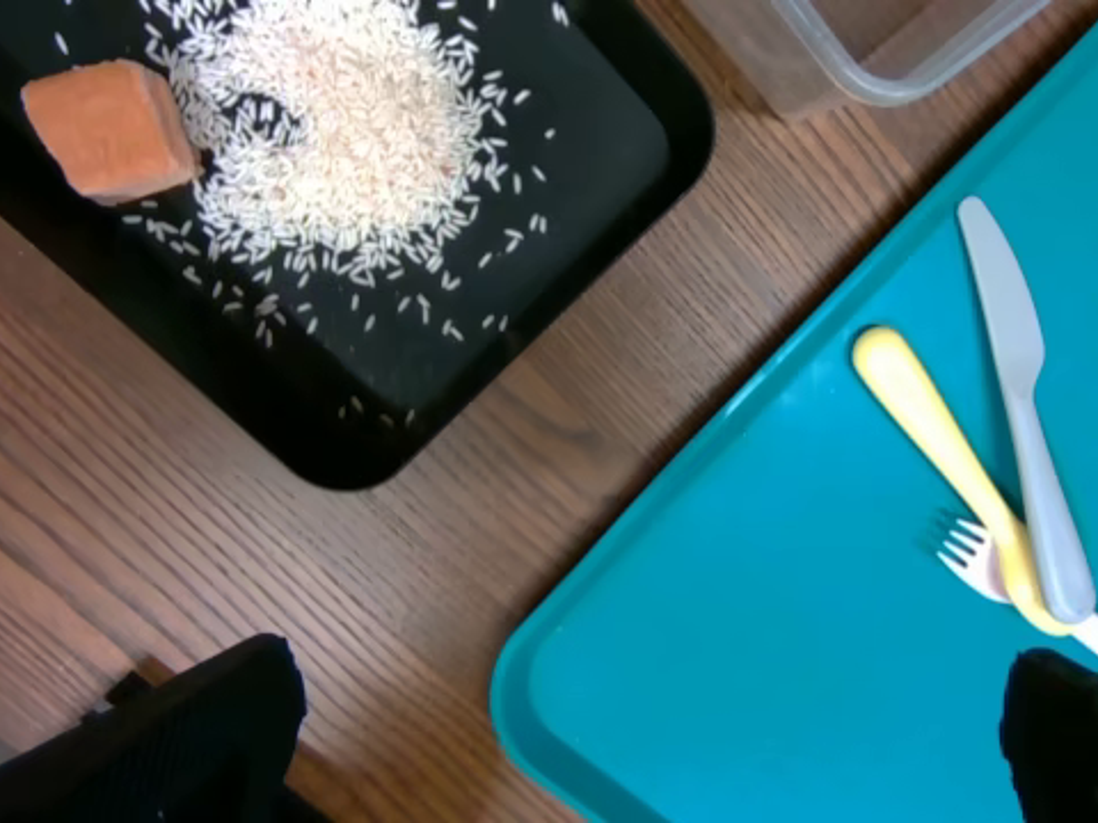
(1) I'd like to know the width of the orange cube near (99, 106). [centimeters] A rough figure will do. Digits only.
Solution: 4
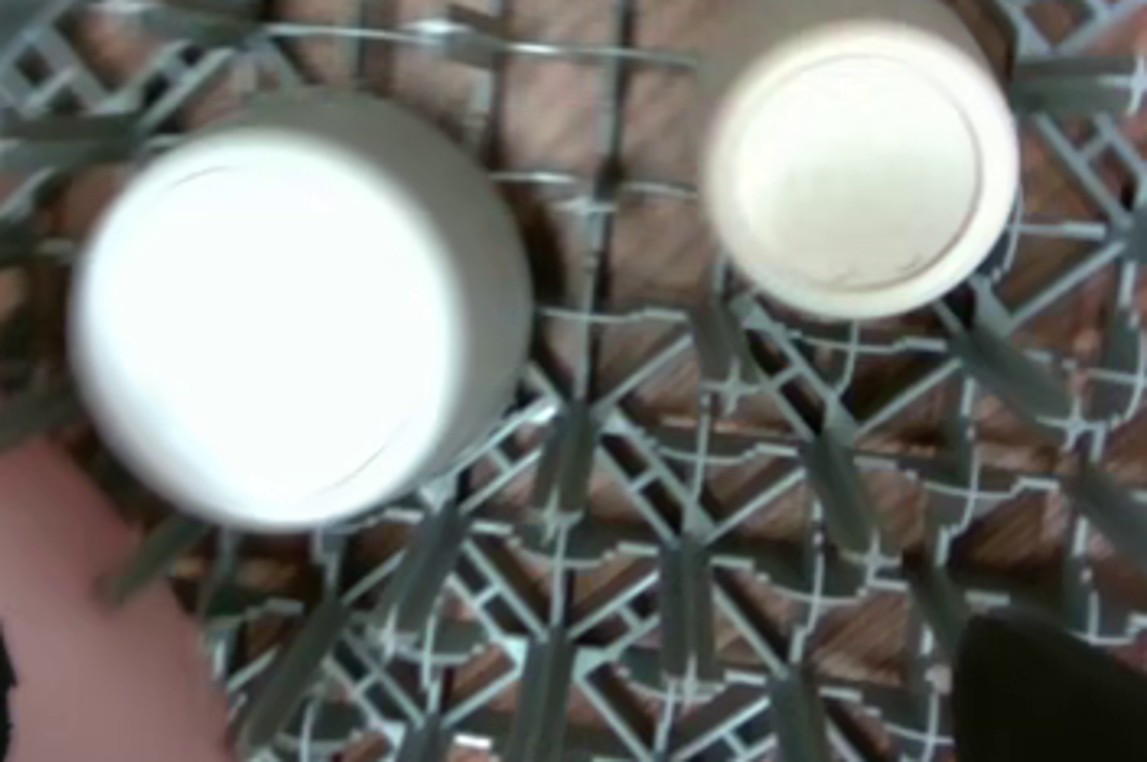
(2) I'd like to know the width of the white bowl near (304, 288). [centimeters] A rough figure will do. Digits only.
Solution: 12
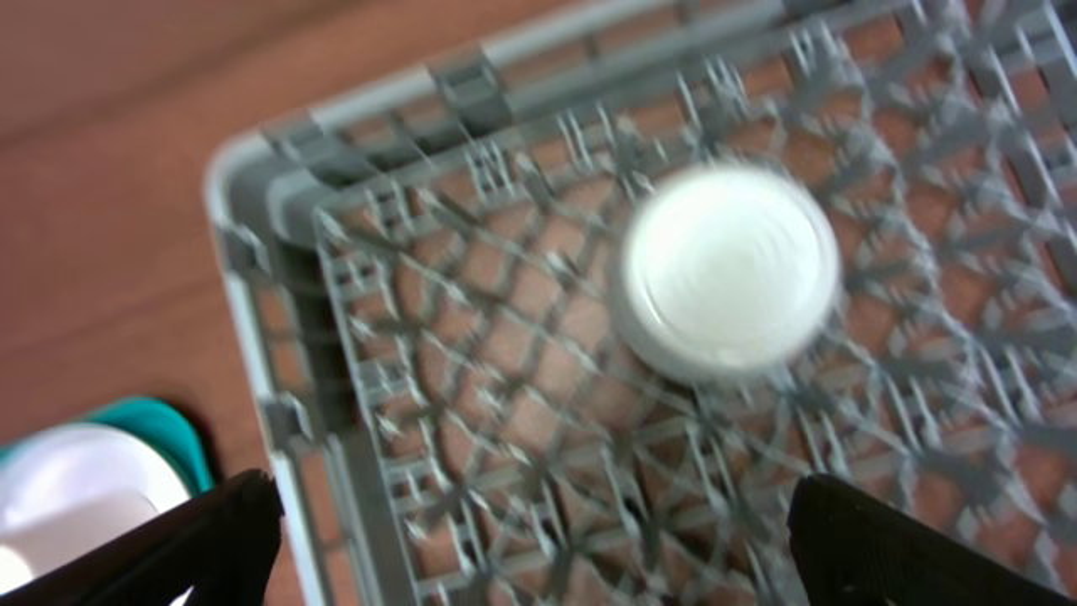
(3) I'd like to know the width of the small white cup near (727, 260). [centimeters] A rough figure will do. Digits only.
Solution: 11
